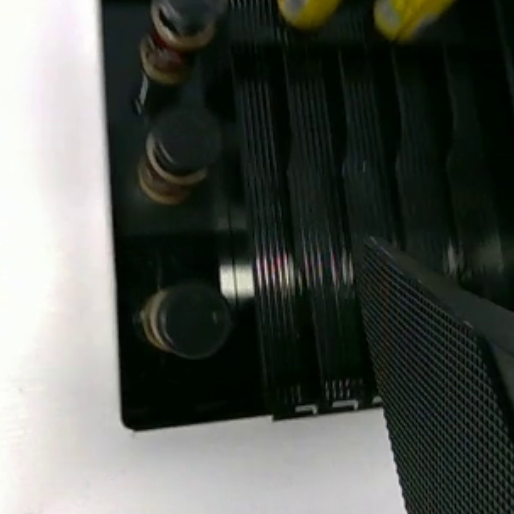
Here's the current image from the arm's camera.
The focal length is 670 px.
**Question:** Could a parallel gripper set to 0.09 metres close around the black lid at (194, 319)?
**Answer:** yes

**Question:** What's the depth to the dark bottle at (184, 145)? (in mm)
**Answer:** about 375 millimetres

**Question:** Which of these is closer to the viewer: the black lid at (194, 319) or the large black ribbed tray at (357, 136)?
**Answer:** the black lid

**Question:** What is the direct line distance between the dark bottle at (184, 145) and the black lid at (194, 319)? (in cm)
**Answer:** about 9.6 centimetres

